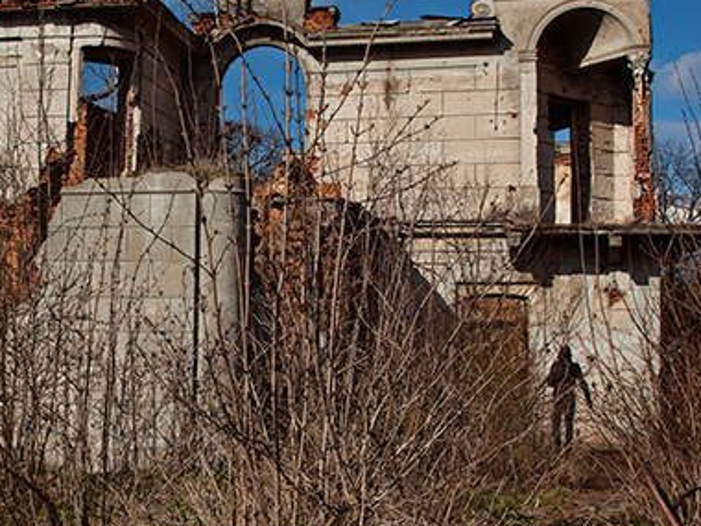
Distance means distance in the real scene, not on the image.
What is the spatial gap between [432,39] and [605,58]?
3149mm

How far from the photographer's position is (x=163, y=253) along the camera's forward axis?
9.04m

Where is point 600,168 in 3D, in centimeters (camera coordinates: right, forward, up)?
(453, 1683, 174)

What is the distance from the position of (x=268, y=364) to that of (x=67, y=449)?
1550 mm

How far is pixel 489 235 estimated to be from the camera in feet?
48.8

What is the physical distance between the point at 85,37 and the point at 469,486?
482 inches

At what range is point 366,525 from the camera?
10.8 feet

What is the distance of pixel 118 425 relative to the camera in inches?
187

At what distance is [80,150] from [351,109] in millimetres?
5174

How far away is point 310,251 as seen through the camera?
3528 millimetres

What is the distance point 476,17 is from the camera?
16.1m

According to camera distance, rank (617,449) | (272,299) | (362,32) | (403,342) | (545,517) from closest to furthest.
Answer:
(272,299)
(403,342)
(617,449)
(545,517)
(362,32)

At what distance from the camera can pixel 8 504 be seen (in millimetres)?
4566

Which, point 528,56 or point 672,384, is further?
point 528,56

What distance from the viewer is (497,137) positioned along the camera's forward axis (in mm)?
15890

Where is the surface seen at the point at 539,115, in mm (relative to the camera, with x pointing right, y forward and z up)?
(3276, 15969, 2611)

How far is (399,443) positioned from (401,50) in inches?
523

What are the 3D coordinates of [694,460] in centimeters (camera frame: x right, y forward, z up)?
(180, 497, -105)

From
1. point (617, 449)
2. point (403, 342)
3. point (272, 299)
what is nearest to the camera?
point (272, 299)

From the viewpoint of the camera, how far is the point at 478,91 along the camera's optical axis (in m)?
16.0

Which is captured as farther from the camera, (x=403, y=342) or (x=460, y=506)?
(x=460, y=506)

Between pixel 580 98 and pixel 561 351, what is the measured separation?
9889mm
